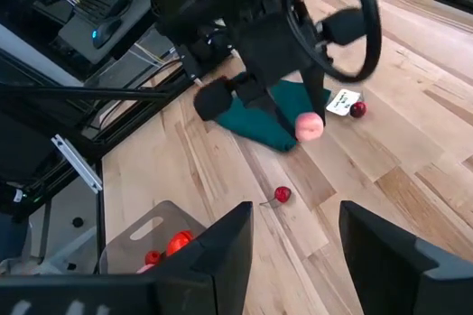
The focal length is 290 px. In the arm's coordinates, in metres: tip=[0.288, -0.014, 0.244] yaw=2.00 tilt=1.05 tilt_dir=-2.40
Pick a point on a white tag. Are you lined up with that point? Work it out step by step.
White tag: pixel (346, 98)
Where the gripper would land if it went straight down: (400, 311)
Error right in the image ≈ -0.010 m
Error up in the image ≈ 0.299 m
Image right, in the arm's axes = (cos(yaw), sin(yaw)) = (cos(2.00), sin(2.00)) = (-0.416, 0.909)
Image up, in the arm's axes = (-sin(yaw), cos(yaw)) = (-0.909, -0.416)
Move = error right * image right + error up * image up = -0.010 * (-0.416, 0.909) + 0.299 * (-0.909, -0.416) = (-0.268, -0.133) m
Target = tip + move = (0.288, -0.014) + (-0.268, -0.133) = (0.020, -0.147) m
Length of the move = sqrt((-0.268)^2 + (-0.133)^2) = 0.299 m
Lined up (within 0.02 m)? 0.299 >= 0.02, so no
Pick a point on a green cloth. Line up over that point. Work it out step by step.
Green cloth: pixel (247, 122)
Where the gripper would land if it went straight down: (400, 311)
Error right in the image ≈ -0.185 m
Error up in the image ≈ 0.314 m
Image right, in the arm's axes = (cos(yaw), sin(yaw)) = (cos(2.00), sin(2.00)) = (-0.416, 0.909)
Image up, in the arm's axes = (-sin(yaw), cos(yaw)) = (-0.909, -0.416)
Move = error right * image right + error up * image up = -0.185 * (-0.416, 0.909) + 0.314 * (-0.909, -0.416) = (-0.208, -0.299) m
Target = tip + move = (0.288, -0.014) + (-0.208, -0.299) = (0.080, -0.313) m
Length of the move = sqrt((-0.208)^2 + (-0.299)^2) = 0.364 m
Lined up already (within 0.02 m)? 0.364 >= 0.02, so no
